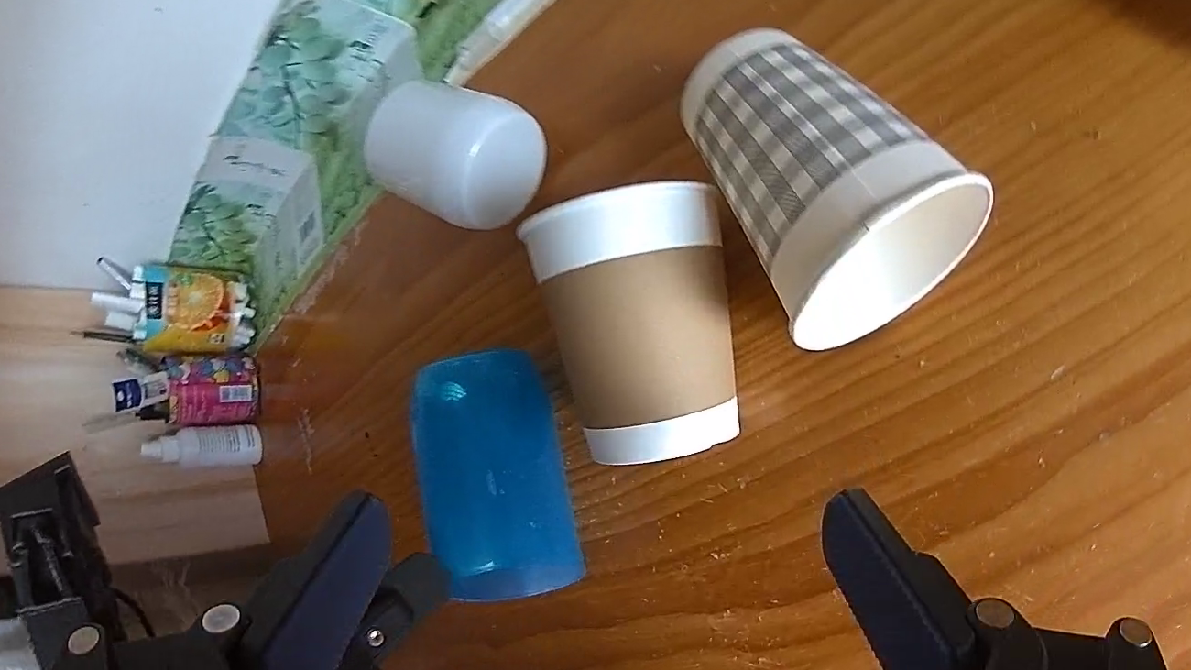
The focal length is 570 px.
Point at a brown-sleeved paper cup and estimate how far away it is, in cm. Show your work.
Position in the image: (641, 322)
Edge pixels: (612, 188), (650, 461)
Size in pixels = √((650 − 612)² + (461 − 188)²) = 276 px
Physical size ≈ 8.2 cm
Distance = focal length × physical size / size in pixels = 570 × 8.2 / 276 = 16.9 cm
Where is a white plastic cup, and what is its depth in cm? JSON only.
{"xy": [457, 153], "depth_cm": 23.1}
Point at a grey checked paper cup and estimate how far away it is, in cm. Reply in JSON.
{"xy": [836, 203], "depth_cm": 12.2}
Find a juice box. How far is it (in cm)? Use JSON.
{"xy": [187, 309], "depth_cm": 43.1}
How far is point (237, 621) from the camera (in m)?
0.06
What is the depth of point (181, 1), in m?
0.24
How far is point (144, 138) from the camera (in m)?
0.32
